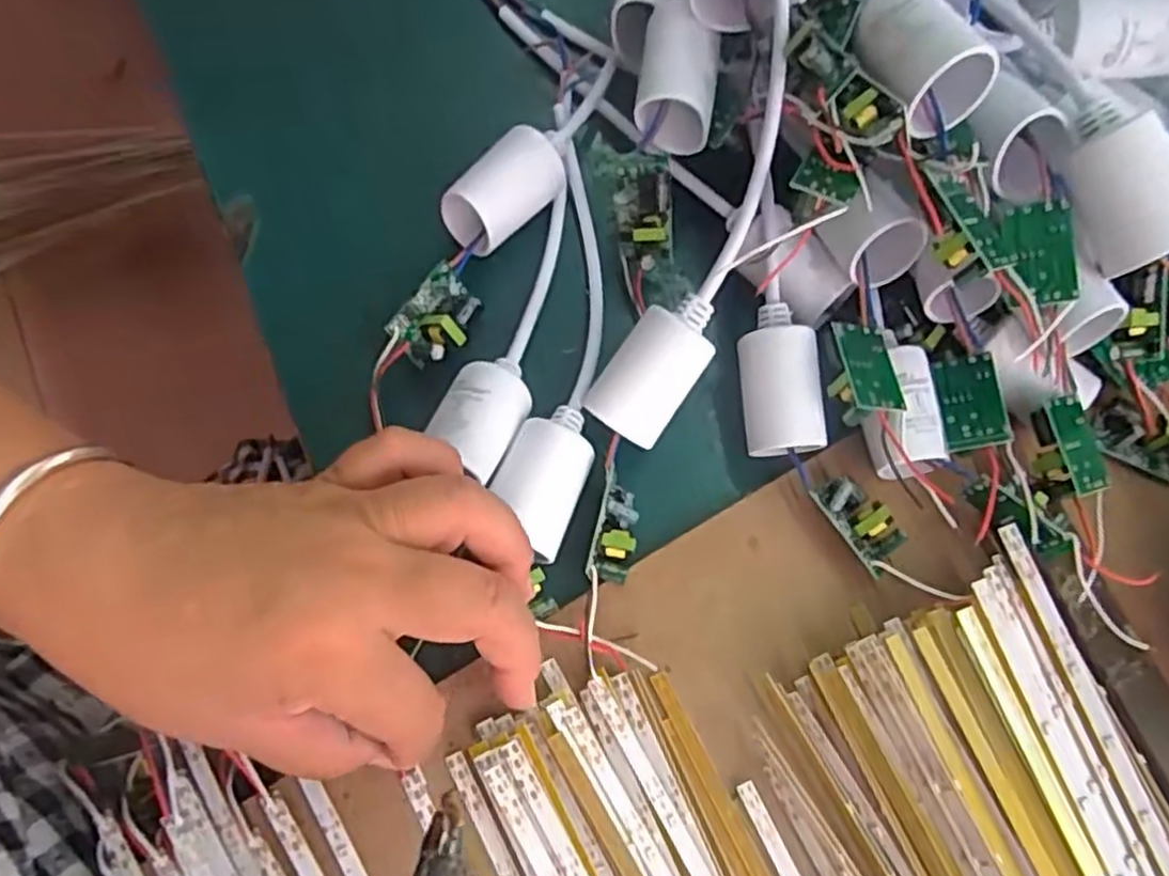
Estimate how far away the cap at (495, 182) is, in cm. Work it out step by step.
Endpoints: (453, 240), (555, 144)
Physical size ≈ 5.3 cm
Size in the image = √((555 - 453)² + (240 - 144)²) = 140 px
Focal length ≈ 760 px
Depth = focal length × physical size / size in the image = 760 × 5.3 / 140 = 28.8 cm
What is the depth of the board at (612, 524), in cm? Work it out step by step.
Endpoints: (616, 464), (594, 580)
Physical size ≈ 4.0 cm
Size in the image = √((616 - 594)² + (580 - 464)²) = 118 px
Depth = focal length × physical size / size in the image = 760 × 4.0 / 118 = 25.8 cm
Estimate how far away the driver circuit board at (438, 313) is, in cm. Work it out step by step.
Endpoints: (460, 264), (392, 346)
Physical size ≈ 3.8 cm
Size in the image = √((460 - 392)² + (346 - 264)²) = 107 px
Depth = focal length × physical size / size in the image = 760 × 3.8 / 107 = 27.0 cm
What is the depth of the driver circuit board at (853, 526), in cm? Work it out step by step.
Endpoints: (816, 484), (885, 569)
Physical size ≈ 3.9 cm
Size in the image = √((885 - 816)² + (569 - 484)²) = 109 px
Depth = focal length × physical size / size in the image = 760 × 3.9 / 109 = 27.2 cm
